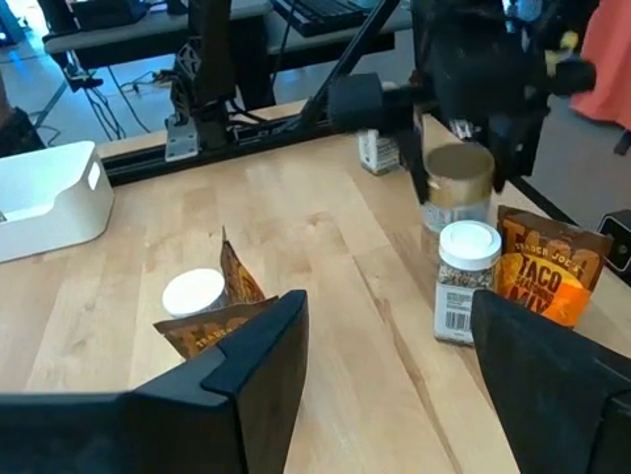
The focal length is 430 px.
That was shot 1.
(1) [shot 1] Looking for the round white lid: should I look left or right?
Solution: Right
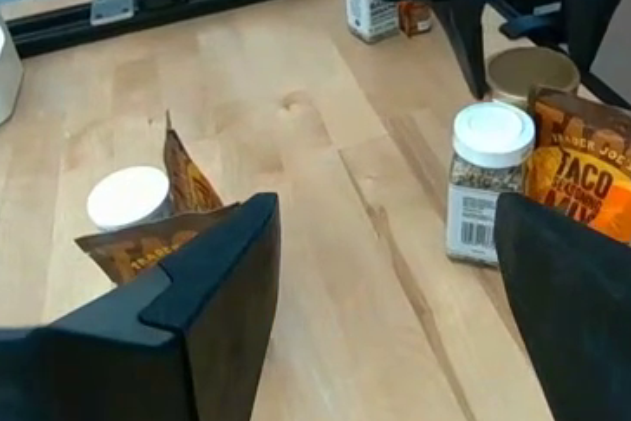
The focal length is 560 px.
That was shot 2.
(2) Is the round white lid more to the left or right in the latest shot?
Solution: Right
